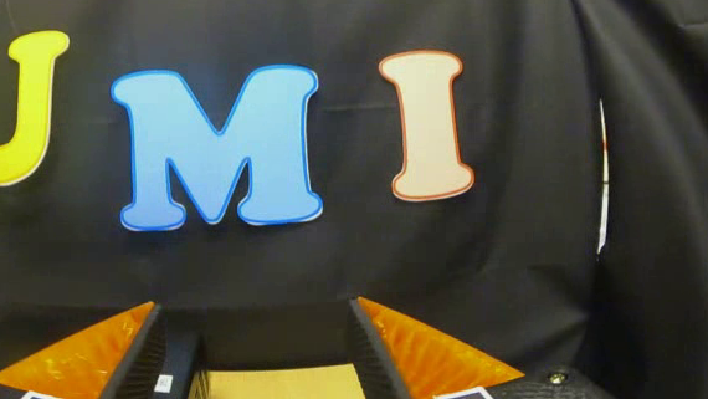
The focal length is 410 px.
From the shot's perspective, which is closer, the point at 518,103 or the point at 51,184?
the point at 51,184

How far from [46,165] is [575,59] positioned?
1.01 meters

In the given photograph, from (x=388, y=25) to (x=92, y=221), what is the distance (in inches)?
24.50

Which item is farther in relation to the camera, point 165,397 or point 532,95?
point 532,95

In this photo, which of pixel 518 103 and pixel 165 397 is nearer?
pixel 165 397

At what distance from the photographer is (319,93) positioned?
1.990 ft

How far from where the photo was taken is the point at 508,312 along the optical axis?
2.497 ft

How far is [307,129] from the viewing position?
61.1 cm

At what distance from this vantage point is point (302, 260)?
644 mm

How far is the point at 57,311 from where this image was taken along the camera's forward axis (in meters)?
0.53

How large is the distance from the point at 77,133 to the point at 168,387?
459 mm

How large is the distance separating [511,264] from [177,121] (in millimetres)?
678

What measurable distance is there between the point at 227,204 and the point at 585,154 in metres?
0.70

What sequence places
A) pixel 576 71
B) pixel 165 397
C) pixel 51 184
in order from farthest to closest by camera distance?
pixel 576 71, pixel 51 184, pixel 165 397

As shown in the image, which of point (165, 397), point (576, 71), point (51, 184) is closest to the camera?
point (165, 397)

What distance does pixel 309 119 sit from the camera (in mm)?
609

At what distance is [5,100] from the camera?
46.0cm

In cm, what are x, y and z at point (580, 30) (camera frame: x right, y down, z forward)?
(49.5, -34.8, 65.3)

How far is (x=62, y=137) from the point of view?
1.658 ft

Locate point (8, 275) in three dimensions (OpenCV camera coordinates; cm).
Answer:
(-60.0, 19.2, 50.9)

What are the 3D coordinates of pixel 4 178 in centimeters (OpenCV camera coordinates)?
(-58.1, -1.6, 48.1)

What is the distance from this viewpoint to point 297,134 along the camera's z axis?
60.6cm

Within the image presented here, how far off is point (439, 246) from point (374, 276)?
0.13 m
